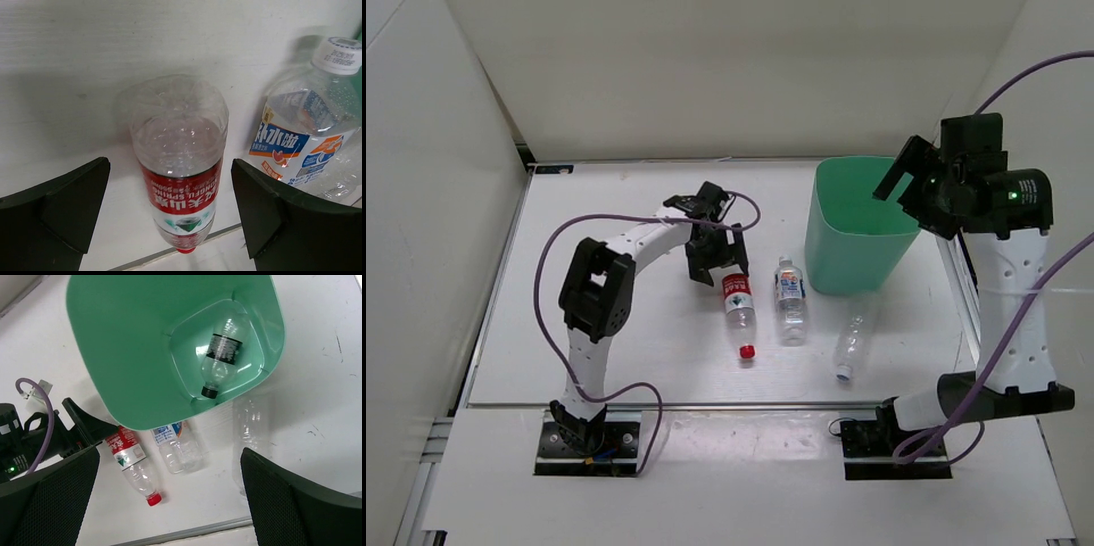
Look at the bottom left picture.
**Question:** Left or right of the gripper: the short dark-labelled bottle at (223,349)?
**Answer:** right

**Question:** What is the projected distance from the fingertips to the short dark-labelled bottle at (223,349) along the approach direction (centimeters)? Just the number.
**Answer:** 29.4

